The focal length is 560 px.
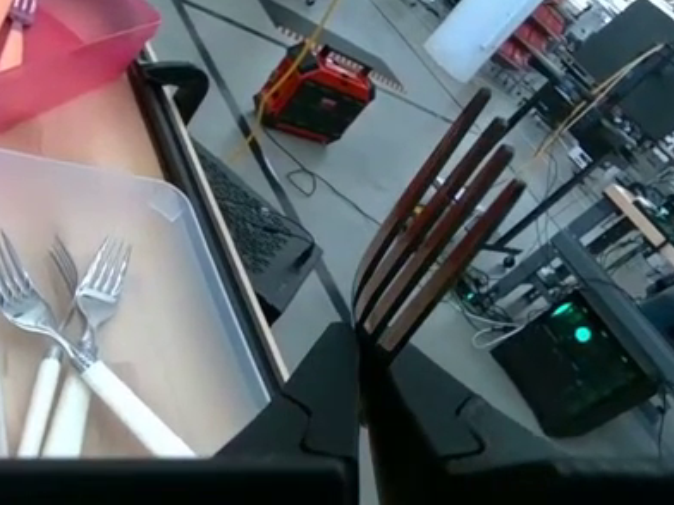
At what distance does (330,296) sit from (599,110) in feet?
5.474

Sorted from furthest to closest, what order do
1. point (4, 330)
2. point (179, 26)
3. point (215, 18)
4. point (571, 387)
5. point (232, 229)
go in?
point (215, 18) → point (179, 26) → point (571, 387) → point (232, 229) → point (4, 330)

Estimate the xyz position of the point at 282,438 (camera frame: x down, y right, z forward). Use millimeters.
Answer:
(21, -6, 62)

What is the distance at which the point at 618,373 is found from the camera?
7.024ft

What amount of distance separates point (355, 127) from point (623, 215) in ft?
5.167

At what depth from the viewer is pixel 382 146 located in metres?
3.478

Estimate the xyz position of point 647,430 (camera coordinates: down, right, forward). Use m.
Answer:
(0.845, 1.467, 2.691)

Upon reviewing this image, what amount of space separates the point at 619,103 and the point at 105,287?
114.74 inches

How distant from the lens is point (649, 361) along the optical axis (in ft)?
6.804

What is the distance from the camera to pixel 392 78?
15.122ft

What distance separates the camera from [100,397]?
0.899 feet

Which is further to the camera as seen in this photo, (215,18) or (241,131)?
(215,18)

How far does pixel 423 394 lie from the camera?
7.5cm

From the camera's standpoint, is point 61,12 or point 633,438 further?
point 633,438

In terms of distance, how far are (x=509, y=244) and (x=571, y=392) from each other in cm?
119.2

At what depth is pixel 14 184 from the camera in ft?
0.953

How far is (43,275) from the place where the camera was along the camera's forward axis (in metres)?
0.316
